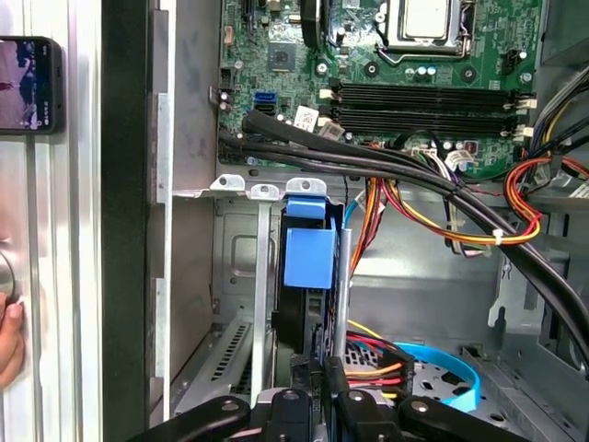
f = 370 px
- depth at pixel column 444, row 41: 27.7 cm
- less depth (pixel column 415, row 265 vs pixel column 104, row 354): pixel column 104, row 354
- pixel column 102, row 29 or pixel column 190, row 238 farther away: pixel column 190, row 238
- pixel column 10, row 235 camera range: 33.8 cm
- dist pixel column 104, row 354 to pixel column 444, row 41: 30.3 cm
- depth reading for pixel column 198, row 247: 27.7 cm
